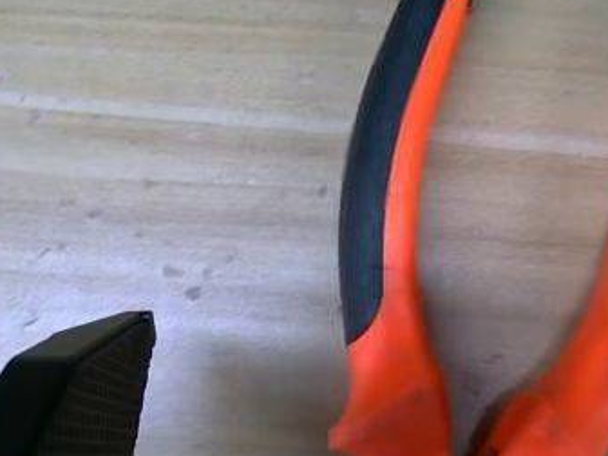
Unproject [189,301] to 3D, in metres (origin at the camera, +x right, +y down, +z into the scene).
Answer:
(-0.022, 0.014, 0.137)

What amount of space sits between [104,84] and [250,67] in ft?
0.10

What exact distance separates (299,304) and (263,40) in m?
0.06

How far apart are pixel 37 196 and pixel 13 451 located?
0.289 feet

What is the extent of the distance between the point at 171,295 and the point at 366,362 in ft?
0.14

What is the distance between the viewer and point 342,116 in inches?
5.67

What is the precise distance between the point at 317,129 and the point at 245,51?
0.074 feet

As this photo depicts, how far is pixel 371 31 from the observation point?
0.485 feet

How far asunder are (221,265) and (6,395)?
70mm

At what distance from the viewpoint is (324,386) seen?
0.434 ft

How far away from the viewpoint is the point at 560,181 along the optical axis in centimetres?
13.9

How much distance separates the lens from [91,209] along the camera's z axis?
142 millimetres

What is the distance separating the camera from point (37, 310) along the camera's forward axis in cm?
13.8

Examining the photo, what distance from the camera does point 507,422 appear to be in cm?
11.9

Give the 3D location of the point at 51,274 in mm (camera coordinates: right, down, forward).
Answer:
(-49, 9, 139)

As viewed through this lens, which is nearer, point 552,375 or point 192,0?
point 552,375

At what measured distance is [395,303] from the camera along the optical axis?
0.401 feet

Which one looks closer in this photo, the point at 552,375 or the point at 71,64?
the point at 552,375

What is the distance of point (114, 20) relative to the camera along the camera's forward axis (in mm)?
151

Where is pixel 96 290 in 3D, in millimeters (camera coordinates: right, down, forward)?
(-40, 12, 138)
